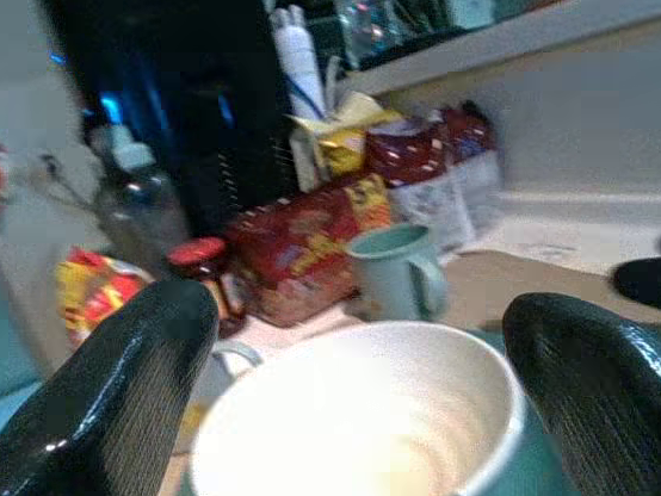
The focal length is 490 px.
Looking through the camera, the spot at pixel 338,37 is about 809mm away.
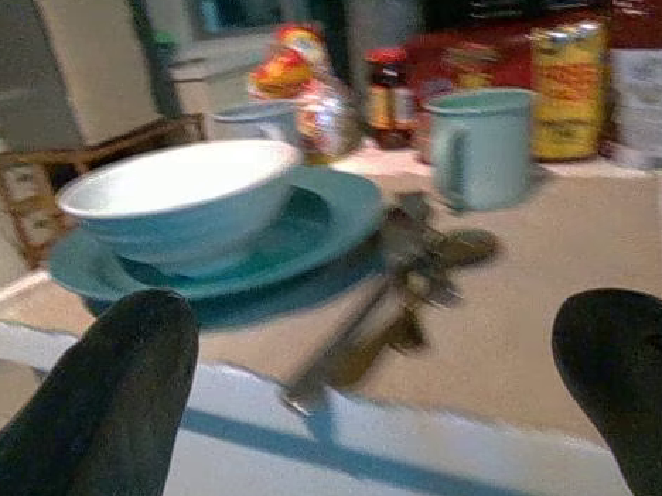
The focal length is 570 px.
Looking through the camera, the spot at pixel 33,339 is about 353mm away.
